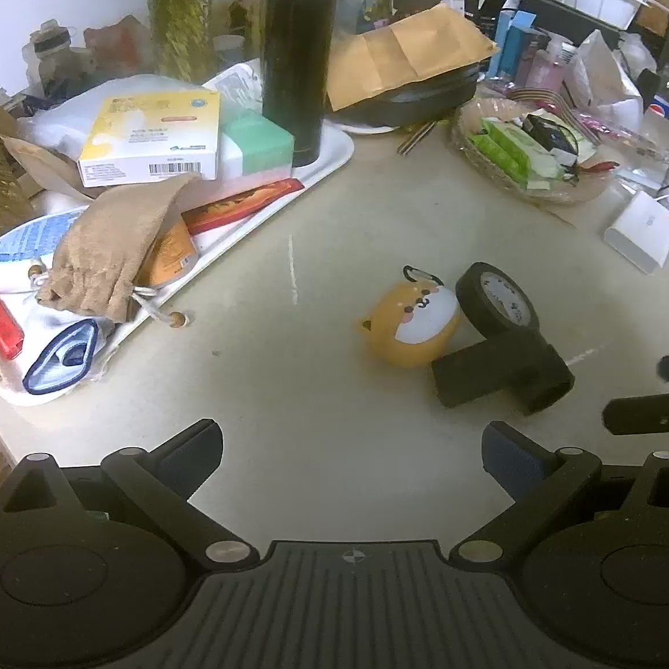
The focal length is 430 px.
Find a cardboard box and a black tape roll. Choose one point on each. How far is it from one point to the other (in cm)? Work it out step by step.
Cardboard box: at (150, 137), depth ~ 28.1 cm
Black tape roll: at (495, 305), depth ~ 30.0 cm
Offset across the image ~ 29.2 cm
Depth offset = 30.0 - 28.1 = 1.9 cm
Total distance = sqrt(offset across the image**2 + depth offset**2) = sqrt(29.2**2 + 1.9**2) = 29.3 cm
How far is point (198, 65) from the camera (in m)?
0.38
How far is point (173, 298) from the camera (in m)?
0.32
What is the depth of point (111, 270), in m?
0.24
